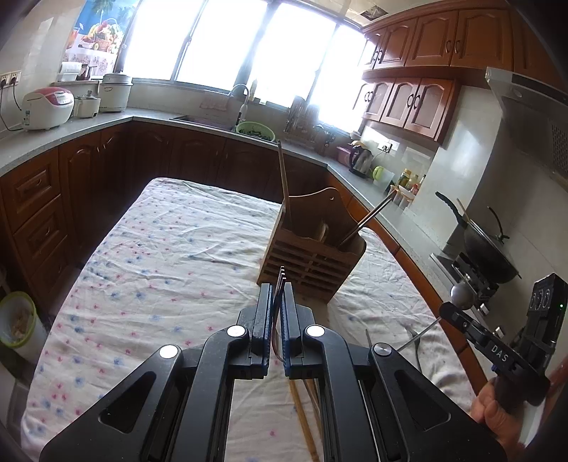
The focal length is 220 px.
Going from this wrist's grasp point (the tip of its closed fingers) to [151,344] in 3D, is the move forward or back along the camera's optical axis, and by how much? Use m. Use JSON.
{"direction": "forward", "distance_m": 0.085}

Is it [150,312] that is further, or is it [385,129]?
[385,129]

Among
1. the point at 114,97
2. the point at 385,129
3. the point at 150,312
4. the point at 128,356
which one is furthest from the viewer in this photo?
the point at 385,129

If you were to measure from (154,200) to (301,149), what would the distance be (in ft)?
4.443

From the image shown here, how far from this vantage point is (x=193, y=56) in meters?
1.496

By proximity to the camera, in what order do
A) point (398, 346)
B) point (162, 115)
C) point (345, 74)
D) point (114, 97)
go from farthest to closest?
point (345, 74) → point (162, 115) → point (114, 97) → point (398, 346)

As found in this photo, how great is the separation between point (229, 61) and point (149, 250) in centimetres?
208.0

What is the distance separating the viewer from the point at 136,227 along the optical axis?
37.8 centimetres

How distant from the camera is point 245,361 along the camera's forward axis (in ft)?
0.208

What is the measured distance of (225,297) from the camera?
326 millimetres

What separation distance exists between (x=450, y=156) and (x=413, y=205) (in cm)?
36.4

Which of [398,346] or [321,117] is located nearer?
[398,346]

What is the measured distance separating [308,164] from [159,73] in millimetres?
1754

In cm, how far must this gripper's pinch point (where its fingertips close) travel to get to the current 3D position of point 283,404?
19.0

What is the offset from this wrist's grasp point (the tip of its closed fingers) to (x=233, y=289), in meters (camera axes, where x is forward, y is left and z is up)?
(0.217, 0.064, -0.056)

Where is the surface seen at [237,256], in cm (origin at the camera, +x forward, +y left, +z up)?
(42.1, 7.0, -4.5)

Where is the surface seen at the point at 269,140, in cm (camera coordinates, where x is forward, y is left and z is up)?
(156.2, 3.1, 70.0)

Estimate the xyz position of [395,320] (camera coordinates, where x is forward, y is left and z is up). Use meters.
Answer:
(0.402, -0.269, -0.191)

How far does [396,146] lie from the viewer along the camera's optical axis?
151.7cm

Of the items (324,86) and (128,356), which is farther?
(324,86)

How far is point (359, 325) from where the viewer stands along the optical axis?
14.30 inches

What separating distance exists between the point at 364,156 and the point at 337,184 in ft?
1.579

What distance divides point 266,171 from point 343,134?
3.342 ft

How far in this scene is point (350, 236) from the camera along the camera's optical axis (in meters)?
0.372

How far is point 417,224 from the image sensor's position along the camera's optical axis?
980mm

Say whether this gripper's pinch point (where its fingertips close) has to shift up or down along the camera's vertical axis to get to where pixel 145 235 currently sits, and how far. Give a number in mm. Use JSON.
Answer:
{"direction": "up", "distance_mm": 31}

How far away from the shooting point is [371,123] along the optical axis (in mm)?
1884
